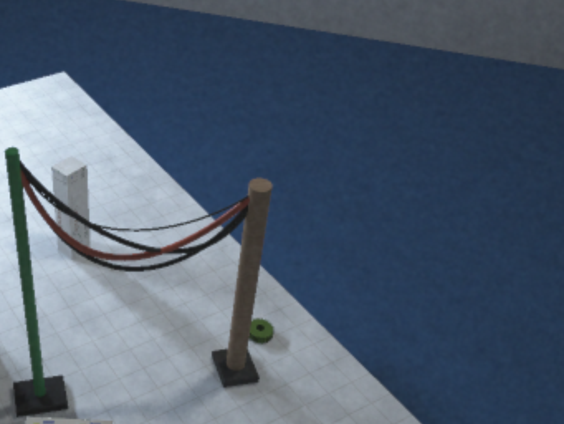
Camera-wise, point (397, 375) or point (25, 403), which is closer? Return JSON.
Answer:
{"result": "point (25, 403)"}
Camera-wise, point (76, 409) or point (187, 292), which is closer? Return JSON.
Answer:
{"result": "point (76, 409)"}
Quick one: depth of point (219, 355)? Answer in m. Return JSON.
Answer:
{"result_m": 1.17}
